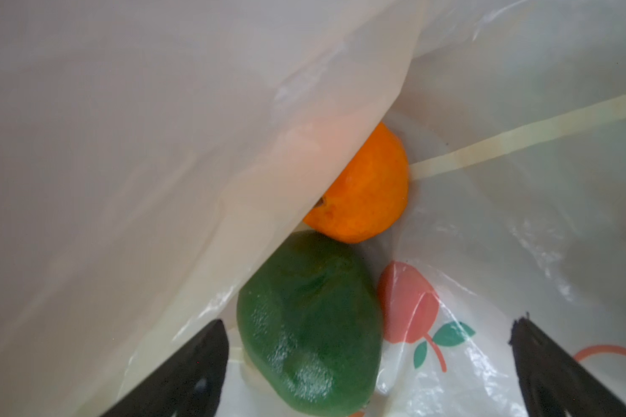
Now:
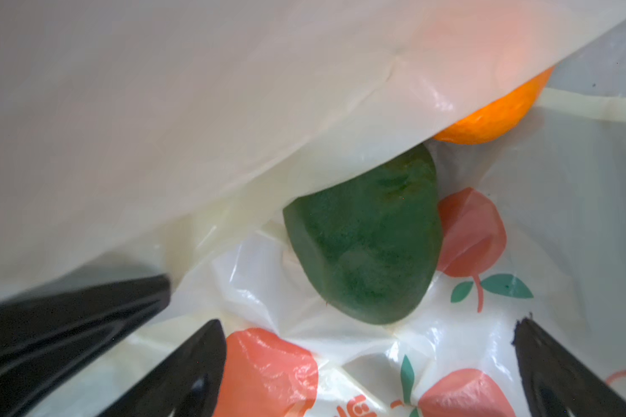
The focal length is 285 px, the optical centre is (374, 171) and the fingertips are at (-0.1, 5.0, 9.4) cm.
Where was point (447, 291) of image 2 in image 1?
[410, 358]
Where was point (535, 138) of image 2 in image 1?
[424, 202]
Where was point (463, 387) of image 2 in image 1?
out of view
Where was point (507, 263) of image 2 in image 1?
[445, 313]
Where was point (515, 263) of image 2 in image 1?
[452, 309]
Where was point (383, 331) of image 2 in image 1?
out of view
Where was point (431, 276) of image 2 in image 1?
[377, 351]
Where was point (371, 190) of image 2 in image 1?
[292, 300]
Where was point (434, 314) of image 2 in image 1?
[406, 386]
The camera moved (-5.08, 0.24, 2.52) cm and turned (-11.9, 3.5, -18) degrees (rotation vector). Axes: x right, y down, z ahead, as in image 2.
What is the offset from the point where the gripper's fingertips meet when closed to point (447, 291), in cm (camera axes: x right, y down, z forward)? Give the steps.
Same point in image 1: (410, 358)
Lens distortion: small
With the camera's turn undone = (410, 358) rotated by (11.9, -3.5, 18) degrees = (345, 282)
Parallax in x = 345 − 447 = -102 px
Pixels from centre = 345 − 374 = -29 px
Depth = (focal length × move right − pixels from centre × move ahead) / parallax = (285 × (-5.08) − (-29) × 2.52) / (-102) = (-1447.8 − (-73.08)) / (-102) = -1374.72 / (-102) = 13.5 cm
Right of the camera ≈ 3.5 cm
Down from the camera ≈ 5.3 cm
Offset = (right, down, depth) − fingertips = (3.5, 5.3, 13.5) − (-0.1, 5.0, 9.4) = (3.6, 0.3, 4.1) cm
Between the fingers? no
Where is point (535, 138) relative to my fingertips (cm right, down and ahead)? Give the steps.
Same point in image 1: (424, 202)
Lens distortion: small
With the camera's turn undone = (424, 202) rotated by (11.9, -3.5, 18) degrees = (404, 155)
Parallax in x = 404 − 535 = -131 px
Pixels from centre = 404 − 374 = 30 px
Depth = (focal length × move right − pixels from centre × move ahead) / parallax = (285 × (-5.08) − 30 × 2.52) / (-131) = (-1447.8 − 75.6) / (-131) = -1523.4 / (-131) = 11.6 cm
Right of the camera = (x − centre x) × depth / focal length = (535 − 374) × 11.6 / 285 = 6.6 cm
Down from the camera = (y − centre y) × depth / focal length = (138 − 171) × 11.6 / 285 = -1.3 cm
Offset = (right, down, depth) − fingertips = (6.6, -1.3, 11.6) − (-0.1, 5.0, 9.4) = (6.7, -6.3, 2.2) cm
Between the fingers? no
